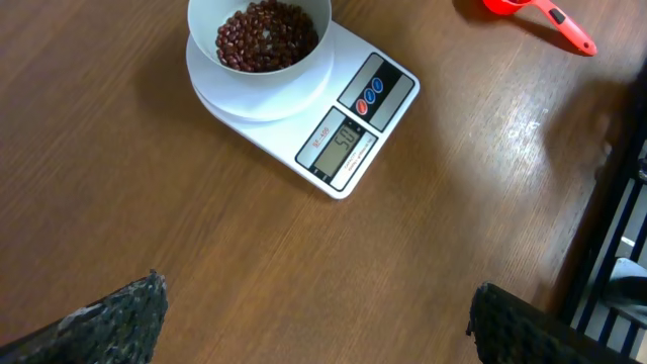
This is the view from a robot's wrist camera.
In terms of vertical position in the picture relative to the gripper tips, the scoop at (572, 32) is further up.
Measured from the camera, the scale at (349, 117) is 32 centimeters away.
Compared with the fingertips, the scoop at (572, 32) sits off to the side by 28 centimeters right.
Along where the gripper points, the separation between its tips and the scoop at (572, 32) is 33 centimeters.
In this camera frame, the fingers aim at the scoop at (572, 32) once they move up.
